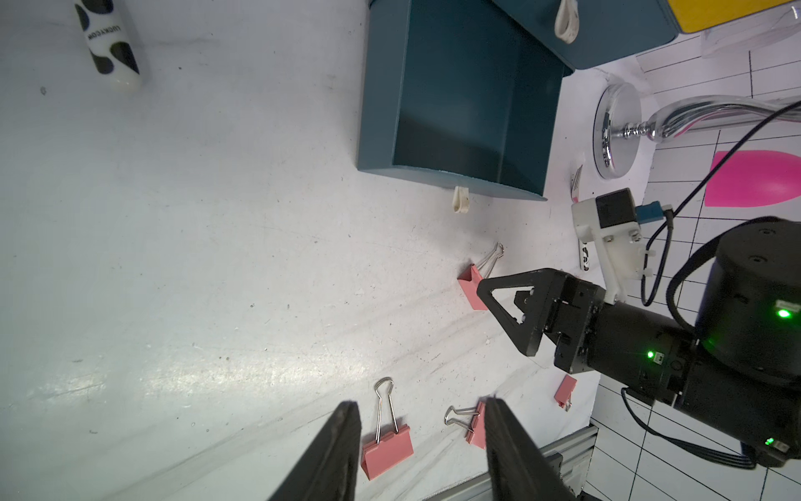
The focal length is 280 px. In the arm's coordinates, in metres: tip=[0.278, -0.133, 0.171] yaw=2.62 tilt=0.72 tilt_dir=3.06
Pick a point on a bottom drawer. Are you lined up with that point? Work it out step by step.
Bottom drawer: at (467, 108)
Going straight down, the gripper lands at: (288, 293)
Gap right in the image ≈ 0.183 m
Gap up in the image ≈ 0.150 m
Image right, in the arm's axes = (cos(yaw), sin(yaw)) = (cos(2.62), sin(2.62)) = (-0.867, 0.498)
Image up, in the arm's axes = (-sin(yaw), cos(yaw)) = (-0.498, -0.867)
Move = gap right × image right + gap up × image up = 0.183 × (-0.867, 0.498) + 0.150 × (-0.498, -0.867) = (-0.233, -0.039) m
Goal = tip + move = (0.278, -0.133) + (-0.233, -0.039) = (0.045, -0.172) m
Distance to move = √((-0.233)² + (-0.039)²) = 0.236 m
Lined up (within 0.02 m)? 0.236 ≥ 0.02, so no
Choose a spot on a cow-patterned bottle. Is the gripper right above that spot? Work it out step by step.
Cow-patterned bottle: at (112, 43)
Going straight down, the gripper lands at: (288, 293)
Gap right in the image ≈ -0.072 m
Gap up in the image ≈ 0.135 m
Image right, in the arm's axes = (cos(yaw), sin(yaw)) = (cos(2.62), sin(2.62)) = (-0.867, 0.498)
Image up, in the arm's axes = (-sin(yaw), cos(yaw)) = (-0.498, -0.867)
Move = gap right × image right + gap up × image up = -0.072 × (-0.867, 0.498) + 0.135 × (-0.498, -0.867) = (-0.005, -0.153) m
Goal = tip + move = (0.278, -0.133) + (-0.005, -0.153) = (0.273, -0.286) m
Distance to move = √((-0.005)² + (-0.153)²) = 0.153 m
Lined up (within 0.02 m)? 0.153 ≥ 0.02, so no
